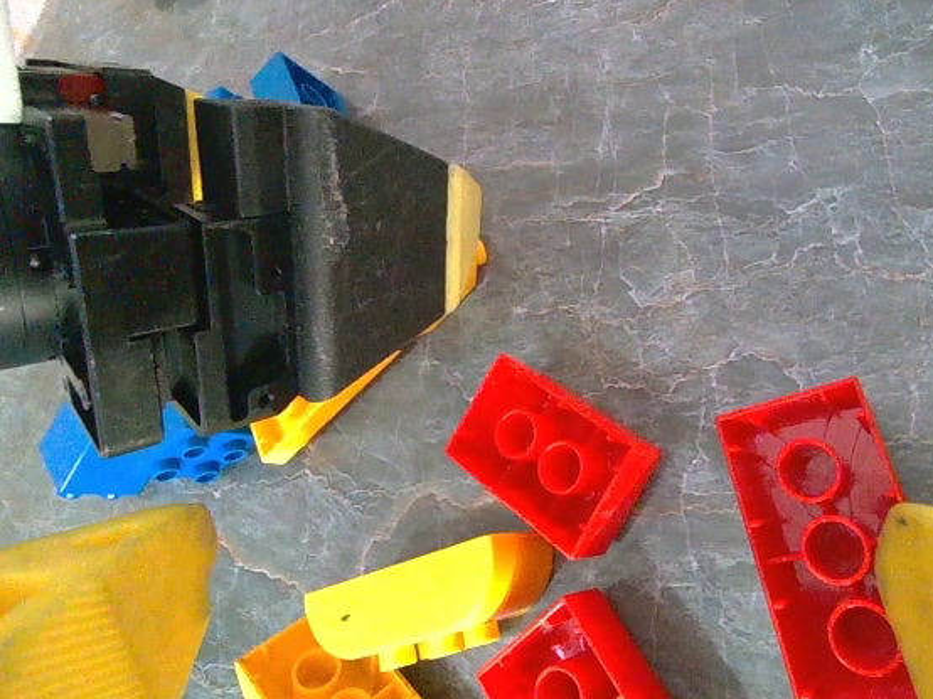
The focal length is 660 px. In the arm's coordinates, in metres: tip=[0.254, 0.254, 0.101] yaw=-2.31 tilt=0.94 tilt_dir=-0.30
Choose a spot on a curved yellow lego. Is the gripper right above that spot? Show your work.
Curved yellow lego: at (435, 605)
Where the gripper would land: (721, 537)
Gap right in the picture: about -0.062 m
Gap up in the picture: about -0.016 m
Picture right, in the arm's axes = (cos(yaw), sin(yaw)) = (cos(-2.31), sin(-2.31)) = (-0.674, -0.739)
Picture up, in the arm's axes = (-sin(yaw), cos(yaw)) = (0.739, -0.674)
Move = gap right * picture right + gap up * picture up = -0.062 * (-0.674, -0.739) + (-0.016) * (0.739, -0.674) = (0.030, 0.057) m
New position = tip + move = (0.254, 0.254) + (0.030, 0.057) = (0.284, 0.311) m
Distance to move = sqrt(0.030^2 + 0.057^2) = 0.064 m
Lined up (within 0.02 m)? 0.064 >= 0.02, so no
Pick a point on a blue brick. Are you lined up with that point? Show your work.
Blue brick: at (189, 455)
Where the gripper would land: (721, 537)
Gap right in the picture: about -0.184 m
Gap up in the picture: about 0.027 m
Picture right, in the arm's axes = (cos(yaw), sin(yaw)) = (cos(-2.31), sin(-2.31)) = (-0.674, -0.739)
Picture up, in the arm's axes = (-sin(yaw), cos(yaw)) = (0.739, -0.674)
Move = gap right * picture right + gap up * picture up = -0.184 * (-0.674, -0.739) + 0.027 * (0.739, -0.674) = (0.144, 0.118) m
New position = tip + move = (0.254, 0.254) + (0.144, 0.118) = (0.398, 0.372) m
Distance to move = sqrt(0.144^2 + 0.118^2) = 0.186 m
Lined up (within 0.02 m)? 0.186 >= 0.02, so no
